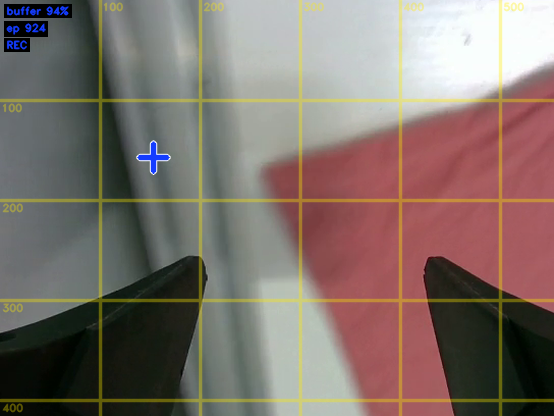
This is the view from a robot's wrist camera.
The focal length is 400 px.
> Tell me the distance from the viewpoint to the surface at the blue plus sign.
Approximately 0.199m.
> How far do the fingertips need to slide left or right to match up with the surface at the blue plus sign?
0.080m left.
